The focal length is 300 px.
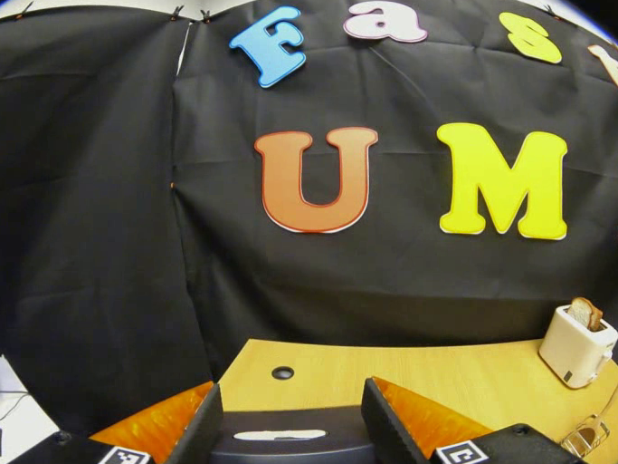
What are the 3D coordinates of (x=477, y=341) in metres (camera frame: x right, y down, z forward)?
(0.469, 0.320, 0.638)

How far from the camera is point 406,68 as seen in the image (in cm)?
58.0

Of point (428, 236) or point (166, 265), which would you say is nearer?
point (428, 236)

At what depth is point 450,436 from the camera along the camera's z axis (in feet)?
0.228

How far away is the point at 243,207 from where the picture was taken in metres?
0.757

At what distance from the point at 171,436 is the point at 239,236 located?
0.701 metres

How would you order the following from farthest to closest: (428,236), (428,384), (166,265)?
(166,265) > (428,236) > (428,384)

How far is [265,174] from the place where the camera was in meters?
0.748

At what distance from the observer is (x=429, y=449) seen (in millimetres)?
63

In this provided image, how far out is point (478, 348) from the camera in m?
0.618

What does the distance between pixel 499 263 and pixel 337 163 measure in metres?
0.479

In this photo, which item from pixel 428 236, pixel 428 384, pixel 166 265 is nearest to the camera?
pixel 428 384

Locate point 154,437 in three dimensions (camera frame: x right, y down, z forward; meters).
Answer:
(-0.058, 0.086, 0.070)

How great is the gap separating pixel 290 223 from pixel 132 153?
0.513 meters

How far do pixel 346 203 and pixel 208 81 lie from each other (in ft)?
2.120

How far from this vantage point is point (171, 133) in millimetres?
784

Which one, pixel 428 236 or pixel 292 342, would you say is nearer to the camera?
pixel 428 236

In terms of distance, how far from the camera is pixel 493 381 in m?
0.466

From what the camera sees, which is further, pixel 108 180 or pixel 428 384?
pixel 108 180

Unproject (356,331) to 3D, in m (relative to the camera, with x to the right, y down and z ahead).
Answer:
(0.131, 0.295, 0.713)

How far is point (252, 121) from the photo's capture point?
2.531 ft

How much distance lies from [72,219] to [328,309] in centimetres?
73.3

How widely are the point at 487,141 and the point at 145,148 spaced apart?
2.911 ft
